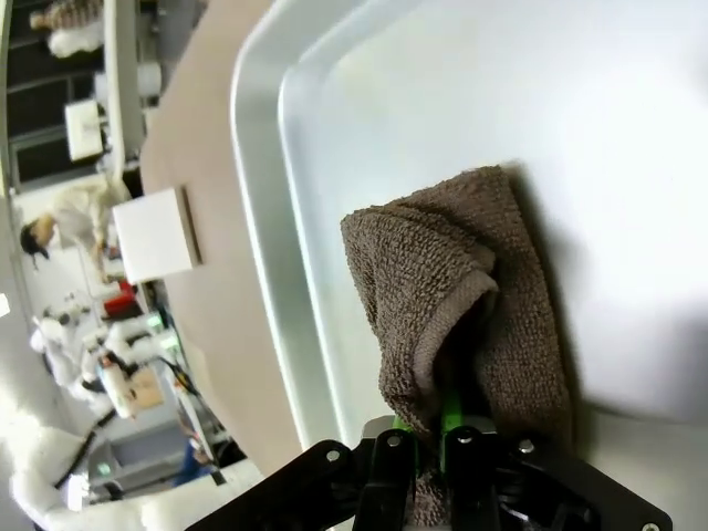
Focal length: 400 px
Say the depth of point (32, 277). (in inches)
172.2 inches
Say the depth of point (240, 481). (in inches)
30.8 inches
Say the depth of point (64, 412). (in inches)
179.2 inches
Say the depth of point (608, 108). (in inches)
3.2 inches
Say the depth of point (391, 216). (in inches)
4.7 inches
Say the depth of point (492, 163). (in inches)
4.7 inches
